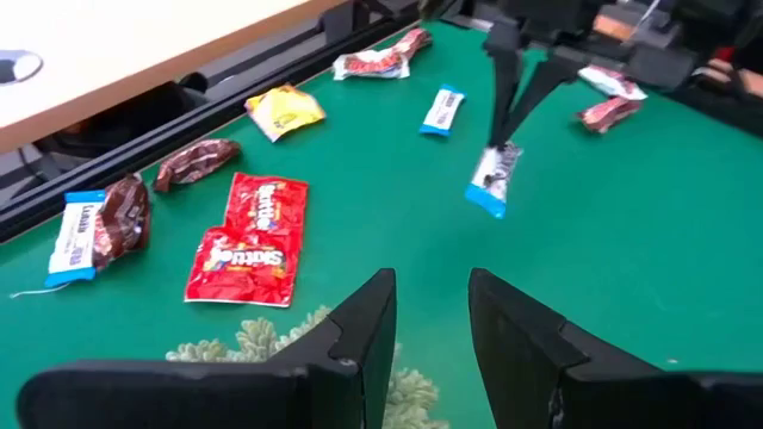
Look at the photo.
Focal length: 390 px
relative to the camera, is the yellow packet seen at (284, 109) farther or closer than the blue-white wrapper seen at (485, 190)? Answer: farther
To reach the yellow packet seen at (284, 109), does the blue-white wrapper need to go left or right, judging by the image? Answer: left
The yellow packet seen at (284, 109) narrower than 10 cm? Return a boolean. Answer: True
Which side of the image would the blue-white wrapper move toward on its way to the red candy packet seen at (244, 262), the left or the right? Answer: left
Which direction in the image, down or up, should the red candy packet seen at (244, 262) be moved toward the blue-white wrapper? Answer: up
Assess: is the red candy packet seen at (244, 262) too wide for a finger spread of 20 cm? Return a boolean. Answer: False
